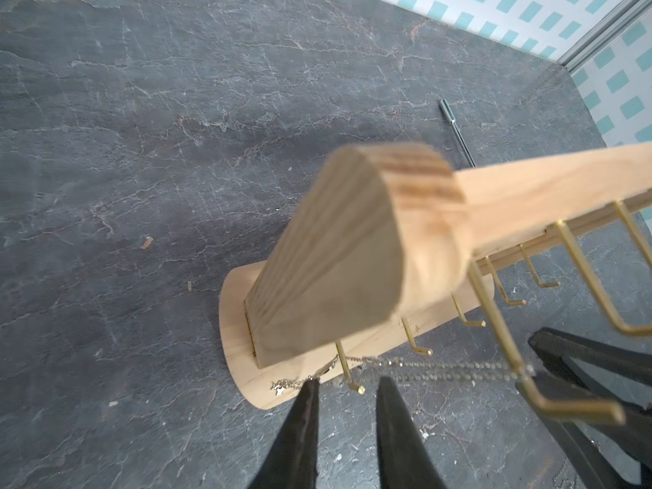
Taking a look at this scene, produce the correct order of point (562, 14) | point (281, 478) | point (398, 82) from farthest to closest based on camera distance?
point (562, 14)
point (398, 82)
point (281, 478)

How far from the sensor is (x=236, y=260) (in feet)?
0.718

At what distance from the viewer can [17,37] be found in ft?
0.722

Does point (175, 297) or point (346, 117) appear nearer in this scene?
point (175, 297)

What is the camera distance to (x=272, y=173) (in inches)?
9.94

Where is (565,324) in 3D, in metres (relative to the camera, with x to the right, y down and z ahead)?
(0.270, 0.084, 0.310)

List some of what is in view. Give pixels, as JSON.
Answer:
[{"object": "end peg", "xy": [557, 402]}, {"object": "fine necklace", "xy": [444, 372]}]

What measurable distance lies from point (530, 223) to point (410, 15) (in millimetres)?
482

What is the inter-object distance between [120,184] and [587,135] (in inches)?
27.48

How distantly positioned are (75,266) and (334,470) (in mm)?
202

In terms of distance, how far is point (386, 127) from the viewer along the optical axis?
31.8 cm

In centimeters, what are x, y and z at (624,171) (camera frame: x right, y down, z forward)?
(9.4, -2.2, 8.4)

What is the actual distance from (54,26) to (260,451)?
0.323m

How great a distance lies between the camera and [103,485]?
161 mm

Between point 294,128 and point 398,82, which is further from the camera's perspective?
point 398,82

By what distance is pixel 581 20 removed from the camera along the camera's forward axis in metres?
0.518

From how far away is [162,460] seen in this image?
0.561ft

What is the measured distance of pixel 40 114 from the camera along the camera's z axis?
8.21 inches
